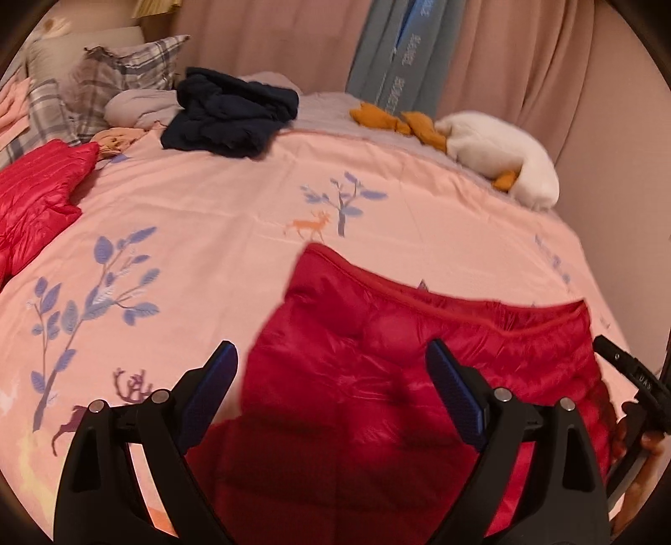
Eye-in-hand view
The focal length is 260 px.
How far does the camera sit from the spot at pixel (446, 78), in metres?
0.892 metres
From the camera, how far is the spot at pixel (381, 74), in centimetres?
94.0 centimetres
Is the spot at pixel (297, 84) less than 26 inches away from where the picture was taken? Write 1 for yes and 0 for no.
0
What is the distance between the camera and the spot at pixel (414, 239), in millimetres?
393 millimetres
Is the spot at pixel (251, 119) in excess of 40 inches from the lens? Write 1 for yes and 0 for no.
0
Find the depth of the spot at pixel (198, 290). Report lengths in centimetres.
23.3 centimetres
